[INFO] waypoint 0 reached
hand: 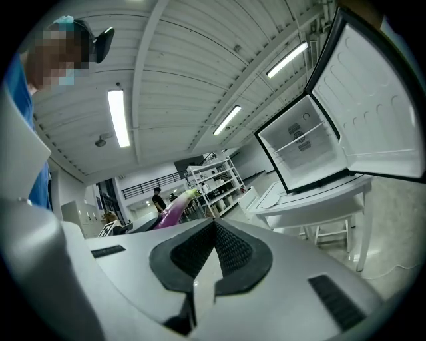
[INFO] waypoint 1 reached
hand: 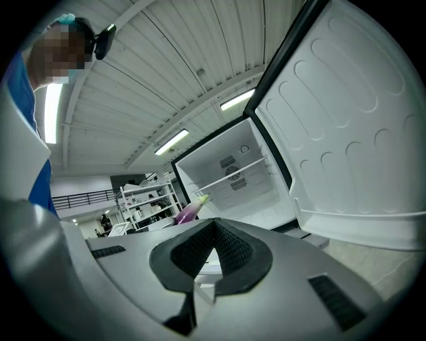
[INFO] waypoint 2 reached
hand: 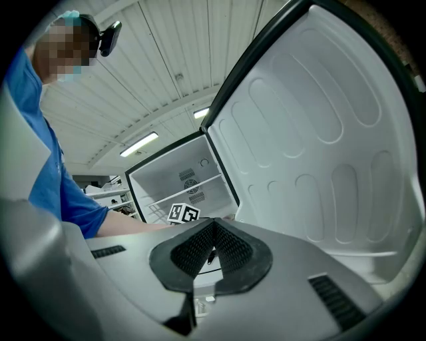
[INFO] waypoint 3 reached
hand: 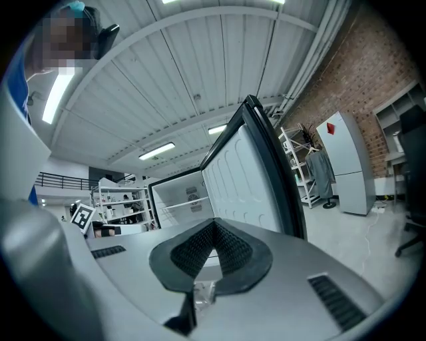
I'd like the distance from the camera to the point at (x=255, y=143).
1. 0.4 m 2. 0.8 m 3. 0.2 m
3.
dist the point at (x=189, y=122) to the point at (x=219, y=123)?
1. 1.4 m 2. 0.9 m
2.
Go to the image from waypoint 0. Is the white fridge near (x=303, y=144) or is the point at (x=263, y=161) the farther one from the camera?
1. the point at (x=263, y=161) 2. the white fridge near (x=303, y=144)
1.
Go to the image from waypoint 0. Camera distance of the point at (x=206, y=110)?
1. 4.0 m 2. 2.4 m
2.
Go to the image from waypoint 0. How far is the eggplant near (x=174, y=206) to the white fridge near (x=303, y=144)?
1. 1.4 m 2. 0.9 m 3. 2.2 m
2.
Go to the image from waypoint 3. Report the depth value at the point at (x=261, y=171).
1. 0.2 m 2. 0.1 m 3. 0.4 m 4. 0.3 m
1.
